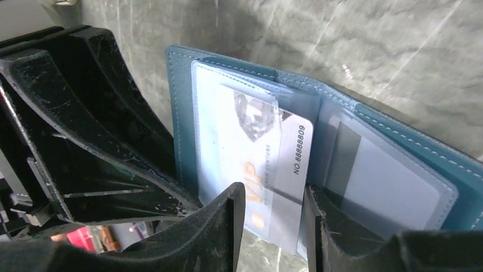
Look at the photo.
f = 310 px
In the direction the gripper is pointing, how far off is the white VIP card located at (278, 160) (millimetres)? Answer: 10 millimetres
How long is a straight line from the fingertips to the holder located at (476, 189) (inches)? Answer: 3.3 inches
